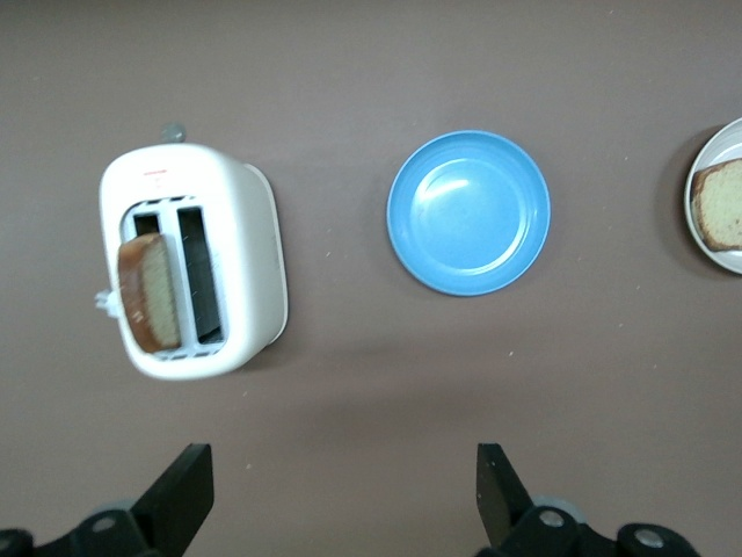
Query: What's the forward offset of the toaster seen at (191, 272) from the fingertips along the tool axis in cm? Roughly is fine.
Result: 27 cm
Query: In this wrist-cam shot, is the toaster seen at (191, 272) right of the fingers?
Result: Nope
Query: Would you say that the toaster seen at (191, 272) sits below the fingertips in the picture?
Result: Nope
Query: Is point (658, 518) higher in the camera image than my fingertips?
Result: Nope
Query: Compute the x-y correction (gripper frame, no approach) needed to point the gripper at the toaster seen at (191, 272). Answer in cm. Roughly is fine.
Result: 17 cm to the left / 5 cm up
